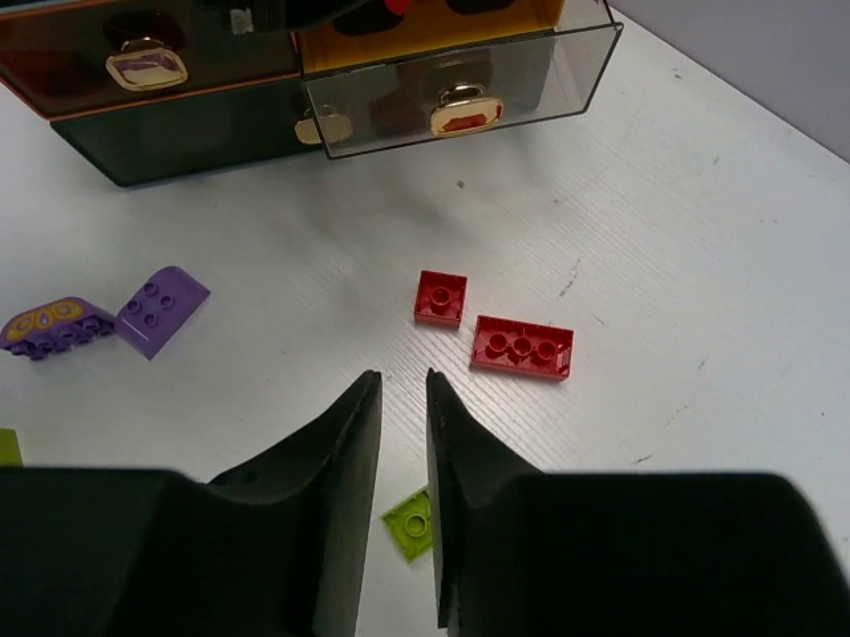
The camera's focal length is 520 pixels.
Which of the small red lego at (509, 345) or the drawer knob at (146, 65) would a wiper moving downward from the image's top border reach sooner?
the drawer knob
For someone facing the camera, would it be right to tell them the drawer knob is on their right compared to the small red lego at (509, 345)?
yes
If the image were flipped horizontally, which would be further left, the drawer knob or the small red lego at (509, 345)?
the small red lego
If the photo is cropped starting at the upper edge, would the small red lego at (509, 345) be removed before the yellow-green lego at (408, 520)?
yes
